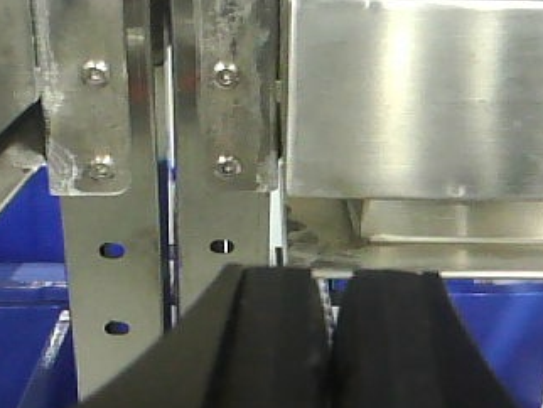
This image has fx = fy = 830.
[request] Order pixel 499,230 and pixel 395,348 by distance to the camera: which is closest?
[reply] pixel 395,348
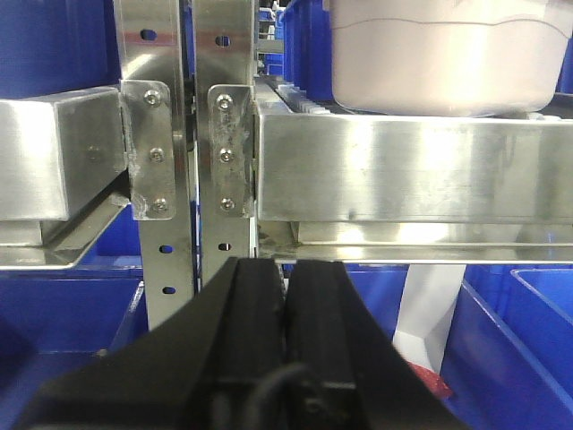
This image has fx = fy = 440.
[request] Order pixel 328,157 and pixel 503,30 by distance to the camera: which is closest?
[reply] pixel 328,157
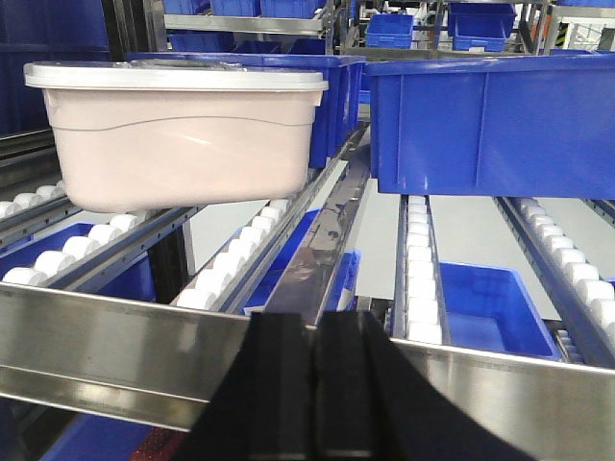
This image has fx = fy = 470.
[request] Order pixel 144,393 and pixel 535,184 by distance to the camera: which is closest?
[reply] pixel 144,393
